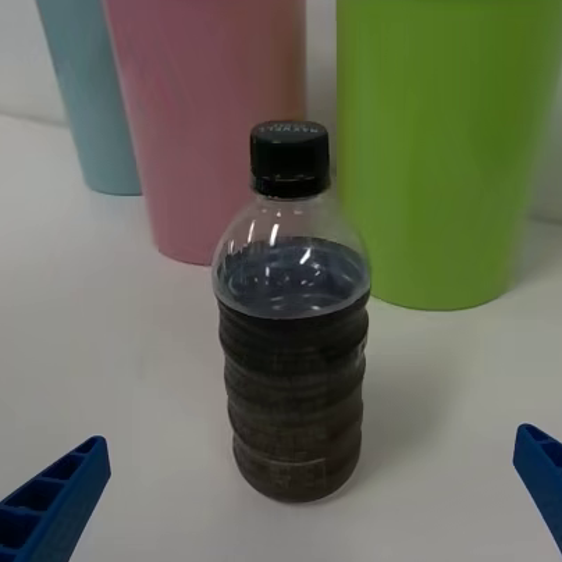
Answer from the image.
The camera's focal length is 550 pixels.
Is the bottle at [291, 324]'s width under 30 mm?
No
